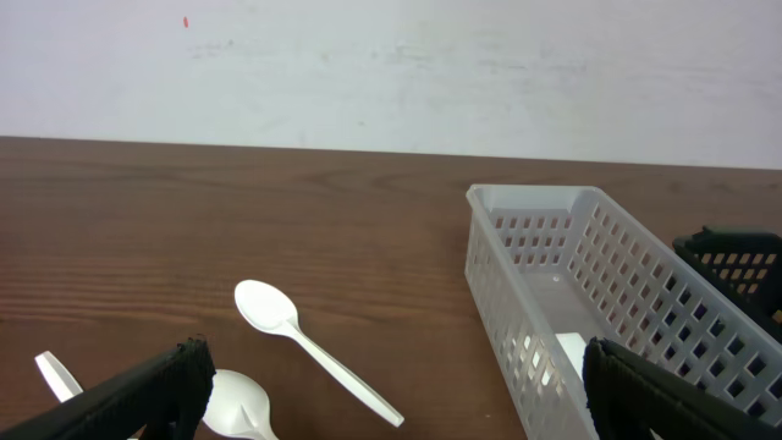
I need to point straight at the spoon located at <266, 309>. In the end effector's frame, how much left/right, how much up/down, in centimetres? left: 10.0 cm and down: 13.0 cm
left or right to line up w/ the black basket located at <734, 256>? right
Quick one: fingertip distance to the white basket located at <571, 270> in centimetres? roughly 33.5 cm
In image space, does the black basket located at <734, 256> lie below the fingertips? no
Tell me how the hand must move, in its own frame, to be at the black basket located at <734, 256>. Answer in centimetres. right: 29.1 cm, down: 10.3 cm and forward: 21.8 cm
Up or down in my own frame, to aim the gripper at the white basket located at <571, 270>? down
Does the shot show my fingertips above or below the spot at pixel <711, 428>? above
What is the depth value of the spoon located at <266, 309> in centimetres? roughly 31.4 cm
